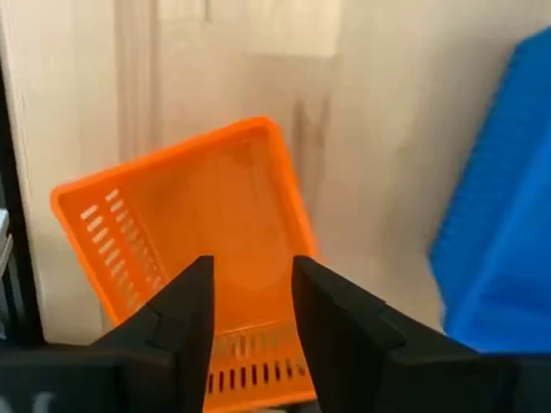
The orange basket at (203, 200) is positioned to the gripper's left.
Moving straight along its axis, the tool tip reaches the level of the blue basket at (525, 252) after nine centimetres.
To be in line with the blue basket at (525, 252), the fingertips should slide sixteen centimetres to the right.
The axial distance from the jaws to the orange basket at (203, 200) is eleven centimetres.
